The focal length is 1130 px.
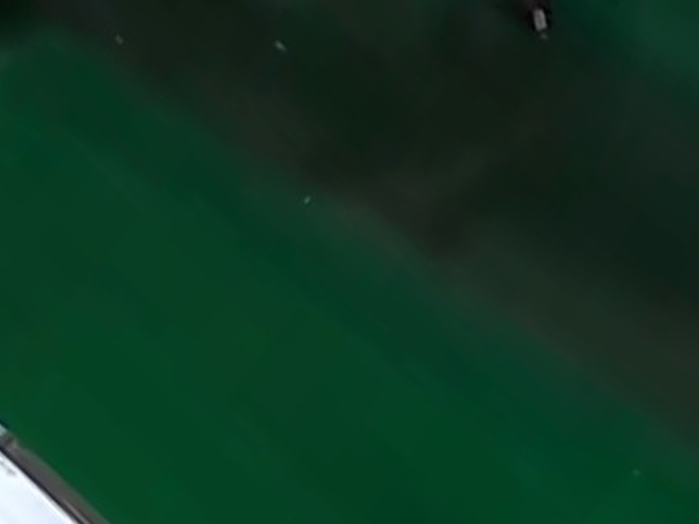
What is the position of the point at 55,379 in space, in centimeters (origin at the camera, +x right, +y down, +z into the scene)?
(-11.4, 4.6, 43.7)

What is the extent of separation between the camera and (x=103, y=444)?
0.47 m

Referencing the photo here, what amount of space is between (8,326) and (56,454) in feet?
0.24

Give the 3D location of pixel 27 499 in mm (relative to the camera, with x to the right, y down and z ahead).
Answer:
(-96, 71, 336)

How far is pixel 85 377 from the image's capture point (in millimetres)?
451

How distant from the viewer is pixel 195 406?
19.84 inches

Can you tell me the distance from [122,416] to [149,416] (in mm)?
13

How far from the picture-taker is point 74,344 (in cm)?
43.7

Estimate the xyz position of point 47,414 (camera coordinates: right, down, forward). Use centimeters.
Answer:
(-11.9, 6.0, 44.3)

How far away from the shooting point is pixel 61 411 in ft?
1.47

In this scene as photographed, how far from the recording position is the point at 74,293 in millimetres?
432

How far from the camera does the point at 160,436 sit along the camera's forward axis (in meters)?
0.49

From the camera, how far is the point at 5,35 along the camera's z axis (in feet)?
1.63

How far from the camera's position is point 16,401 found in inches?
16.71
